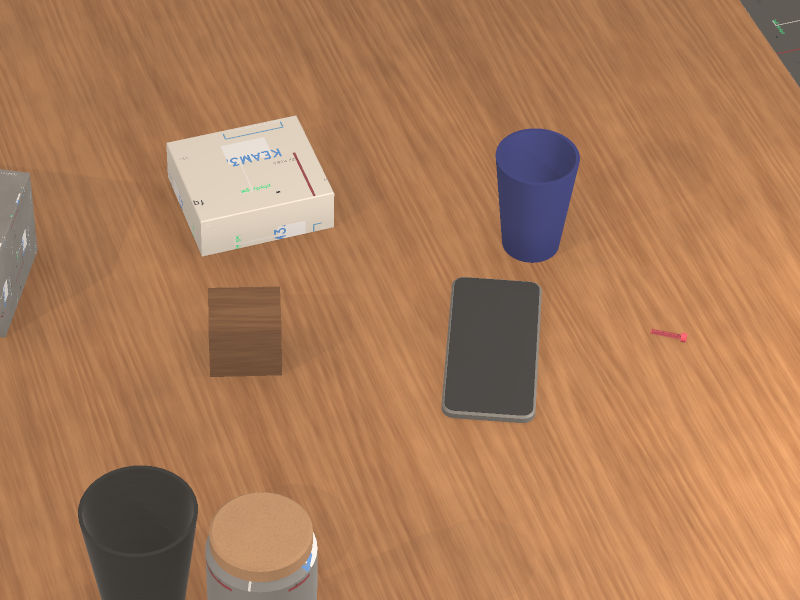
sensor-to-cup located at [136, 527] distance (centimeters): 195
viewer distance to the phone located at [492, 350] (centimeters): 214
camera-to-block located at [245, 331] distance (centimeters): 209
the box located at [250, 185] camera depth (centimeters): 222
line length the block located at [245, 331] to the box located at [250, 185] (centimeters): 18
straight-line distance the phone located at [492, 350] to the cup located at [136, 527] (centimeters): 35
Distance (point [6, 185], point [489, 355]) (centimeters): 41
